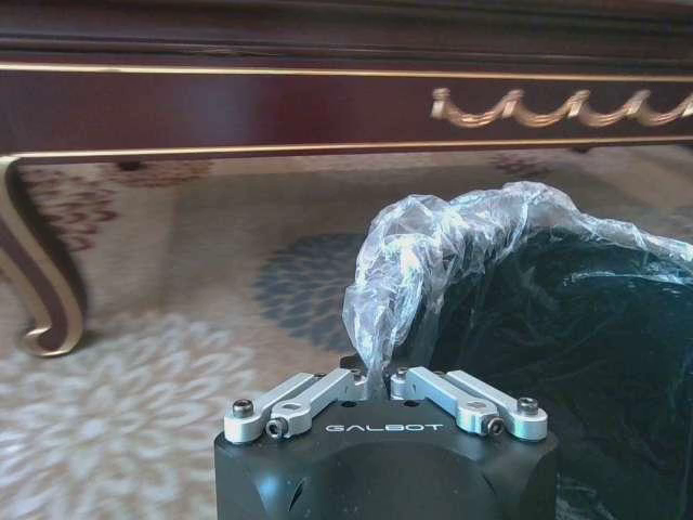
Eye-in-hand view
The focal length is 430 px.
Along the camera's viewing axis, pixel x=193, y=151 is 0.502 m out.
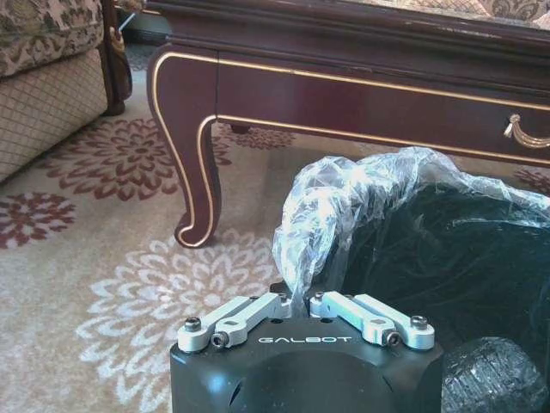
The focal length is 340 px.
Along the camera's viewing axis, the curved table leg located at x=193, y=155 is 0.629 m out.
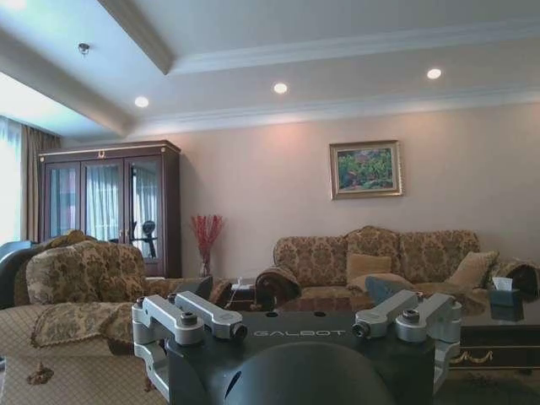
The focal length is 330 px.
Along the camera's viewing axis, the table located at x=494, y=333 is 1.488 m out.
